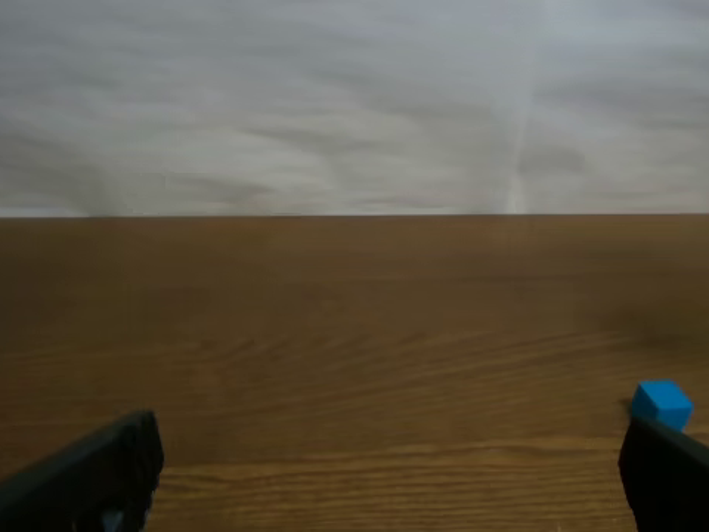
* **side offset the blue cube:** Right by 17.9 cm
* **the blue cube z-depth:** 32.7 cm
